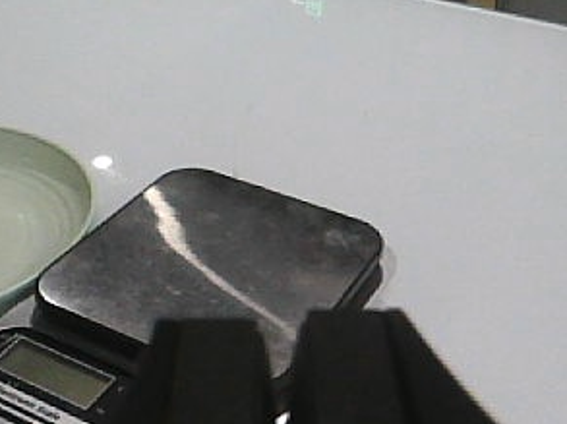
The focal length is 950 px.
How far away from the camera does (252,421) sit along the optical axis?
0.309 ft

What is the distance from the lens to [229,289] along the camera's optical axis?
1.509 ft

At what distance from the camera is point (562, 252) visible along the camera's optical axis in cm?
56.8

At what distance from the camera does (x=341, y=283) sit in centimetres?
46.8

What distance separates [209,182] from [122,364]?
137mm

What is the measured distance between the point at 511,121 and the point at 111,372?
39.3 centimetres

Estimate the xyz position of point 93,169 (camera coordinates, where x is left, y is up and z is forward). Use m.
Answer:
(0.123, 0.028, 0.616)

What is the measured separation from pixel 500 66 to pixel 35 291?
0.472 meters

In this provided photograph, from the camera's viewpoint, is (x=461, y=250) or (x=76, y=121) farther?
(x=76, y=121)

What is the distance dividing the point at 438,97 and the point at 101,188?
0.280 m

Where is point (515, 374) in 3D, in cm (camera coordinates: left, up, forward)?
(-11.3, -7.8, 47.9)

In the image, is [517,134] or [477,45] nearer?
[517,134]

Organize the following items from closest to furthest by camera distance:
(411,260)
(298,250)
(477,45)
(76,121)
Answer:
(298,250), (411,260), (76,121), (477,45)

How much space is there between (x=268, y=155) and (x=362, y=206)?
0.083 meters

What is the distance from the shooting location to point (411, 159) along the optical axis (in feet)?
2.133

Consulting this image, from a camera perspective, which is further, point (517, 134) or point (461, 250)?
point (517, 134)

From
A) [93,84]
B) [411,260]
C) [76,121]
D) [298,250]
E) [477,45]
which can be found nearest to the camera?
[298,250]

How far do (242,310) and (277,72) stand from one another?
34.5 cm

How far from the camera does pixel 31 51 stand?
0.767 meters

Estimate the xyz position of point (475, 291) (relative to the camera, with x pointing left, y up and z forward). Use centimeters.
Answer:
(-10.5, -4.3, 53.2)

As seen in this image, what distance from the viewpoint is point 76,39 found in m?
0.790

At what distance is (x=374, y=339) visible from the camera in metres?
0.110

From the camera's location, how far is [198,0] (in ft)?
2.871
